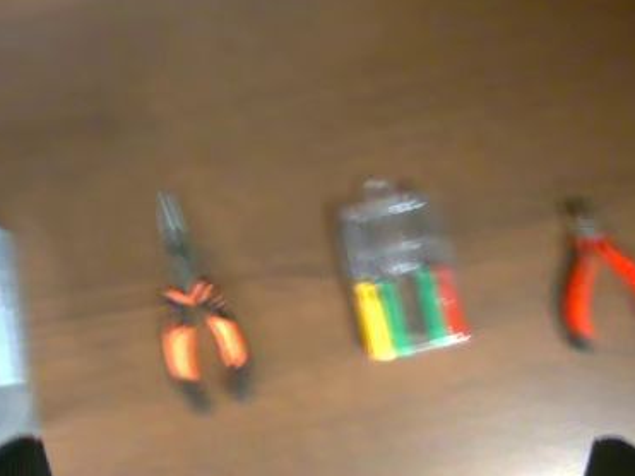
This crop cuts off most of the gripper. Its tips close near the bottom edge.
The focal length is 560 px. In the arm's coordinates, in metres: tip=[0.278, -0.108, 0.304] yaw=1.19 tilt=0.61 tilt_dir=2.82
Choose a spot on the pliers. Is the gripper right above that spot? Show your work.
Pliers: pixel (192, 295)
Going straight down, the gripper lands at: (332, 385)
Gap right in the picture ≈ -0.106 m
Gap up in the picture ≈ 0.066 m
Picture right, in the arm's axes = (cos(yaw), sin(yaw)) = (cos(1.19), sin(1.19)) = (0.372, 0.928)
Picture up, in the arm's axes = (-sin(yaw), cos(yaw)) = (-0.928, 0.372)
Move = gap right × picture right + gap up × picture up = -0.106 × (0.372, 0.928) + 0.066 × (-0.928, 0.372) = (-0.101, -0.074) m
Target = tip + move = (0.278, -0.108) + (-0.101, -0.074) = (0.177, -0.182) m
Length of the move = √((-0.101)² + (-0.074)²) = 0.125 m
Lined up (within 0.02 m)? 0.125 ≥ 0.02, so no
